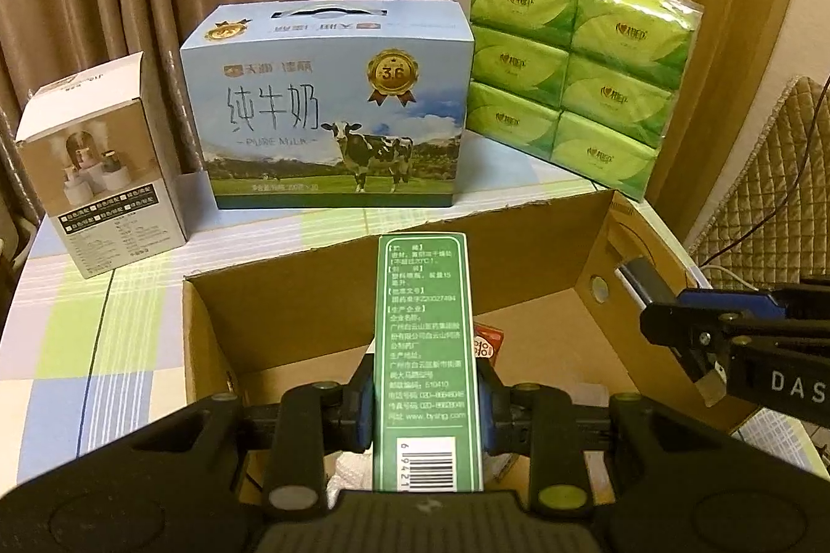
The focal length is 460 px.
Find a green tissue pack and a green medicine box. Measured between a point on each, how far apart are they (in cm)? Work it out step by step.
Green tissue pack: pixel (577, 79), depth ≈ 49.2 cm
Green medicine box: pixel (423, 356), depth ≈ 12.9 cm
Offset across the image ≈ 29.2 cm
Depth offset = 49.2 − 12.9 = 36.3 cm
Distance = √(offset across the image² + depth offset²) = √(29.2² + 36.3²) = 46.6 cm
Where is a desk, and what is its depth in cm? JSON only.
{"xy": [96, 325], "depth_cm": 36.8}
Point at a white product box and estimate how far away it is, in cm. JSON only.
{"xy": [102, 184], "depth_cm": 34.8}
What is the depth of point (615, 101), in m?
0.48
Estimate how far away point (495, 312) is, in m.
0.42
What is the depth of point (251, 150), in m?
0.44
